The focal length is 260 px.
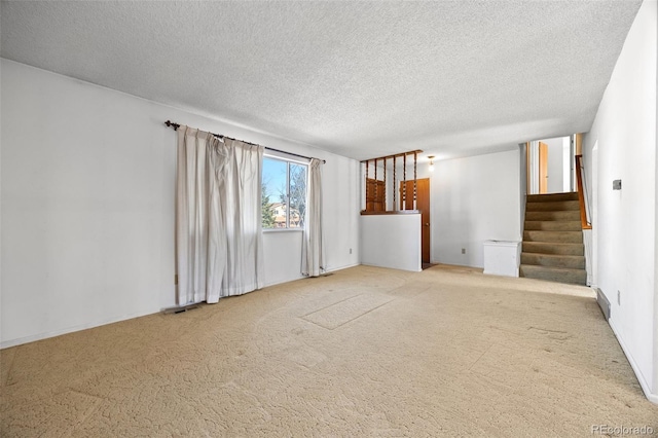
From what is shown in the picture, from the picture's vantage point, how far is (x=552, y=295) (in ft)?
12.0

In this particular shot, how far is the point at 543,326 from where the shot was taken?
2.63 m

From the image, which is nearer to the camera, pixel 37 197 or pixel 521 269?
pixel 37 197

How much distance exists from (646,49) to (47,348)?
492 centimetres

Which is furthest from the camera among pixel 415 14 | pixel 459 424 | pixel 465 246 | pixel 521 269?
pixel 465 246

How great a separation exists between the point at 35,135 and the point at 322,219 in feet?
12.5

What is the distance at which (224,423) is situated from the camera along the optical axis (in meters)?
1.41

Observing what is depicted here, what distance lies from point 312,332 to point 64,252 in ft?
8.19

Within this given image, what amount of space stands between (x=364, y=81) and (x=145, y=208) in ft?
9.16

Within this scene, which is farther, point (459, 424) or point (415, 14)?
point (415, 14)

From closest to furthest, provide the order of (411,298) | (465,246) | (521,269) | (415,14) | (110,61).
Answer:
1. (415,14)
2. (110,61)
3. (411,298)
4. (521,269)
5. (465,246)

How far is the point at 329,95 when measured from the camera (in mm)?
2959

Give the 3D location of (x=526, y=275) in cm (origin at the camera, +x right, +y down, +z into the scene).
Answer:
(357, 101, 477)

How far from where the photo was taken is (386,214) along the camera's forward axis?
6004mm

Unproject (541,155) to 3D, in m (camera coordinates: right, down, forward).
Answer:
(5.28, -1.57, 6.57)

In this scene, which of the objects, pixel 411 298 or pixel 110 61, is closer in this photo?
pixel 110 61

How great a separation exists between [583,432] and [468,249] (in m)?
5.25

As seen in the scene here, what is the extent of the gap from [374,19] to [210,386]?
8.87ft

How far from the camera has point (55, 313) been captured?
2475 mm

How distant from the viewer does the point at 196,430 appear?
1361 mm

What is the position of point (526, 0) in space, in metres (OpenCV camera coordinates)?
(1.25, -1.38, 1.67)

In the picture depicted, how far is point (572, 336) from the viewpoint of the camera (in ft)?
7.84

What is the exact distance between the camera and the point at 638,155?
5.87 ft
